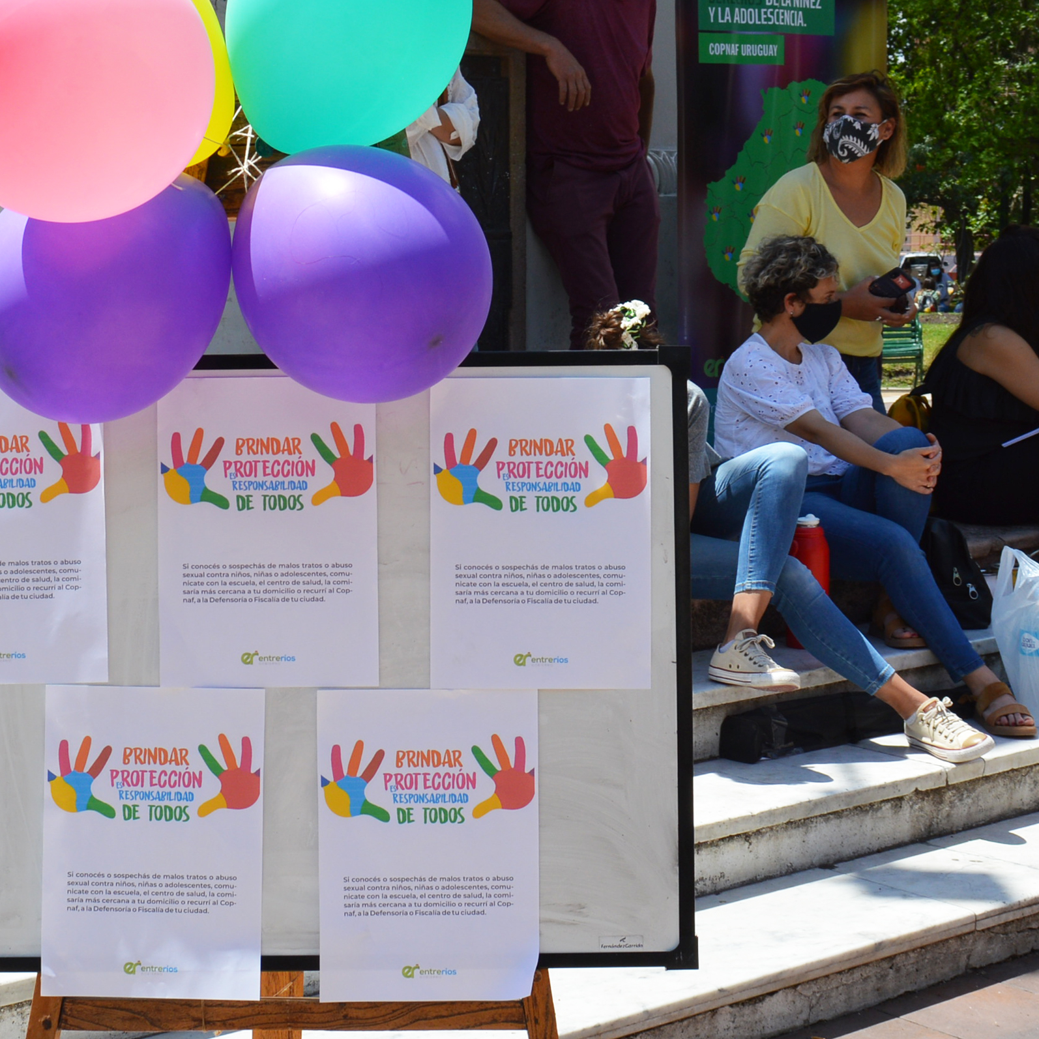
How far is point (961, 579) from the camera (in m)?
6.402
